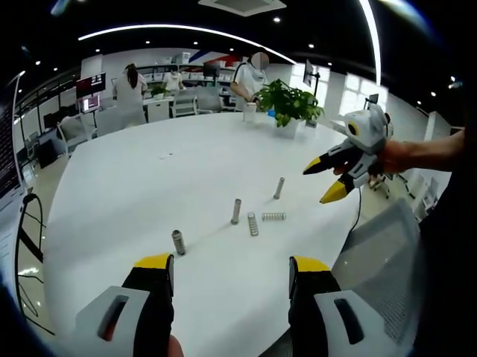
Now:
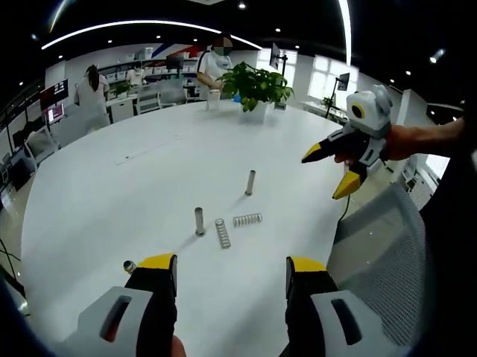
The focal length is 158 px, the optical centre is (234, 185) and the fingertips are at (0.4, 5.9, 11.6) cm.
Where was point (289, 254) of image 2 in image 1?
[295, 254]
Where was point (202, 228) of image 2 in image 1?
[237, 218]
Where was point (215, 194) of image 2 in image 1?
[248, 193]
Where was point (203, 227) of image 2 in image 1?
[238, 217]
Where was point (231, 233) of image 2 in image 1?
[260, 226]
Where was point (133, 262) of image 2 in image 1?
[180, 232]
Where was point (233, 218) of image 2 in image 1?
[262, 213]
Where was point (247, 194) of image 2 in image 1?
[275, 198]
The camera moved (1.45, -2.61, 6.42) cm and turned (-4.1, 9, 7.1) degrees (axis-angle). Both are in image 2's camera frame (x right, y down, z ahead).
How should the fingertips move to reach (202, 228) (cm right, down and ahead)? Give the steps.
In image 1: (237, 218)
Lens distortion: too large to triangulate
Depth ≈ 24.1 cm
Right of the camera ≈ -5.1 cm
Down from the camera ≈ 6.9 cm
Offset = (right, down, depth) - fingertips = (-5.1, 6.9, 24.1) - (0.4, 5.9, 11.6) = (-5.5, 1.0, 12.5) cm
If I closed now, would that point be between the fingertips? no
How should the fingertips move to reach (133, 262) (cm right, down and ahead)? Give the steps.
In image 1: (180, 232)
Lens distortion: too large to triangulate
Depth ≈ 14.3 cm
Right of the camera ≈ -12.1 cm
Down from the camera ≈ 9.3 cm
Offset = (right, down, depth) - fingertips = (-12.1, 9.3, 14.3) - (0.4, 5.9, 11.6) = (-12.5, 3.4, 2.7) cm
If I closed now, would that point be between the fingertips? no
